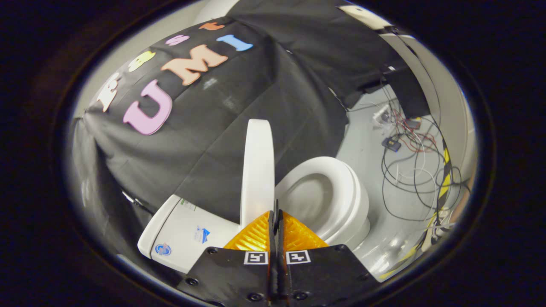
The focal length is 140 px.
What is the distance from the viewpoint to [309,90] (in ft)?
3.022

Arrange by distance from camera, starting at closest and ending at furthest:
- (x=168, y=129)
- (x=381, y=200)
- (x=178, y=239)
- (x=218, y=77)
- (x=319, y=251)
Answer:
(x=319, y=251) → (x=178, y=239) → (x=381, y=200) → (x=168, y=129) → (x=218, y=77)

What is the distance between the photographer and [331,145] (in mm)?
1032

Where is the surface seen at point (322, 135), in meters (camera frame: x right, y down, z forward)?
(0.343, -0.200, 0.991)

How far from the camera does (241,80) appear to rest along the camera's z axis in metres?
0.700

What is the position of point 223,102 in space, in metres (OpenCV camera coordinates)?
(-0.292, -0.358, 0.674)

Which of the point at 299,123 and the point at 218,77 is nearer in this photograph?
the point at 218,77

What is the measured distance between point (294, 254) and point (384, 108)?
1.000m

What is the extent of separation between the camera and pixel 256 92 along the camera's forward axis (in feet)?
2.473

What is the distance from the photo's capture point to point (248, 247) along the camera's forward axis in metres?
0.077

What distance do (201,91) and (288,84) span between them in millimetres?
586

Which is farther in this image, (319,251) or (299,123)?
(299,123)

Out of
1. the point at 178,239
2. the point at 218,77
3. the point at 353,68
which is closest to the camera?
the point at 178,239

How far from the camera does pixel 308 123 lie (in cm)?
93.3

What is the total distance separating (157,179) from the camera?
535mm

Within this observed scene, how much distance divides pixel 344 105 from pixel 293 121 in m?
0.612

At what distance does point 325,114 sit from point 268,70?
574mm

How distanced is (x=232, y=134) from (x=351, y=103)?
1.050 metres

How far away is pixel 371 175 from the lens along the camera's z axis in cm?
60.7

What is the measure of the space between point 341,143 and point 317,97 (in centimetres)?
46.0

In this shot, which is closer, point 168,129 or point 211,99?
point 168,129

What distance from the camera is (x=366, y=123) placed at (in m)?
0.852

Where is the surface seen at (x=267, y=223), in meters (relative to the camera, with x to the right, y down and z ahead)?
(-0.008, 0.067, 0.114)
